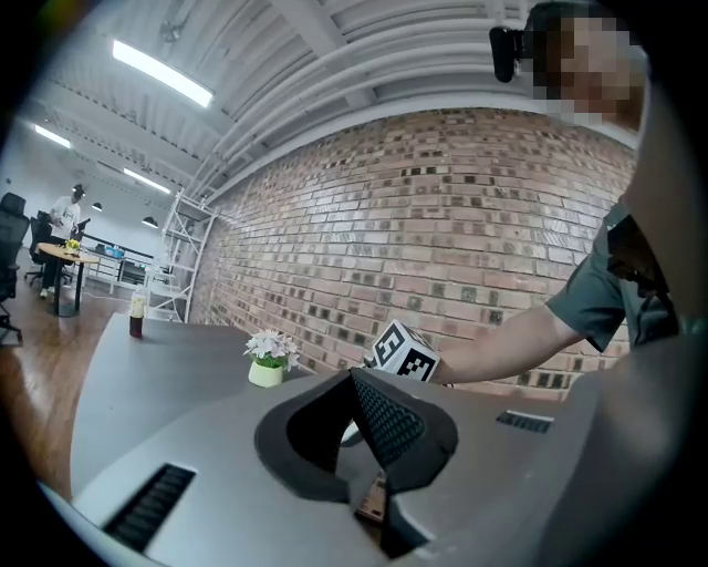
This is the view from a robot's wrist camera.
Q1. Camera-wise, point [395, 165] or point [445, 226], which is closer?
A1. point [445, 226]

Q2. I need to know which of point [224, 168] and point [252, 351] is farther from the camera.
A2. point [224, 168]

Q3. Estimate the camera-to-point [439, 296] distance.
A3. 54.1 centimetres

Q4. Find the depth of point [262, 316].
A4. 94.8 centimetres

